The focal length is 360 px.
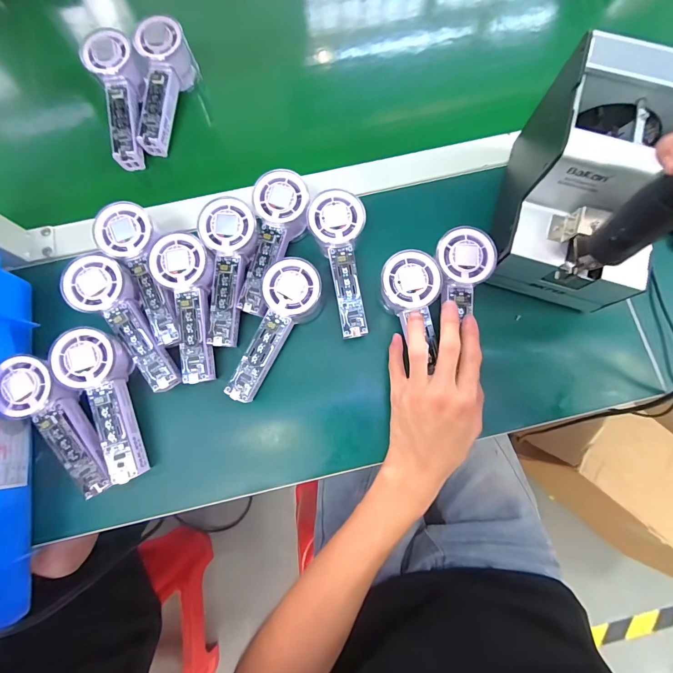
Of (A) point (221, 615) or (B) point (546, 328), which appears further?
(A) point (221, 615)

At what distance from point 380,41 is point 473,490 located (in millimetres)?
640

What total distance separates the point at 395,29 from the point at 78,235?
19.60 inches

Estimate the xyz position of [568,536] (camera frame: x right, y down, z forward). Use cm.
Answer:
(76.5, 65.9, 119.1)

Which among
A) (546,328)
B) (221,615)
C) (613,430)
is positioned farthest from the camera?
(221,615)

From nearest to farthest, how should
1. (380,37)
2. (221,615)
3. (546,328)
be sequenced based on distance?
1. (546,328)
2. (380,37)
3. (221,615)

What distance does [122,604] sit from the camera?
55.7 cm

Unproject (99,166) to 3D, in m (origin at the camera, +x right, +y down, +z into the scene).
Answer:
(-0.314, -0.225, 0.478)

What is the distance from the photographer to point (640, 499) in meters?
0.736

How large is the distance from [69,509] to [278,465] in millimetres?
223

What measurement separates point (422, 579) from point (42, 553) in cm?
47.2

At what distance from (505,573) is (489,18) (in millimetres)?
738

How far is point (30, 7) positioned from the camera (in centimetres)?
58.8

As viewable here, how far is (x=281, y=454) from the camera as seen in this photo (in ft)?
1.239

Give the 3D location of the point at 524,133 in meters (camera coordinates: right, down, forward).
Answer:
(0.213, -0.231, 0.410)

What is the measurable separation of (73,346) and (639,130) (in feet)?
1.719

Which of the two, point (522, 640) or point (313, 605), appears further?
point (522, 640)

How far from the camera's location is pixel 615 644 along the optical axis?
102.0 cm

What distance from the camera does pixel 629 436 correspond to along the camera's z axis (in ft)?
2.499

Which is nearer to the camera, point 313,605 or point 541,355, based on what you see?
point 313,605

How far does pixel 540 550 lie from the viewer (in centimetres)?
48.1

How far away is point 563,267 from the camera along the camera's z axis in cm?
33.3

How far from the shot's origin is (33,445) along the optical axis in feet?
1.227
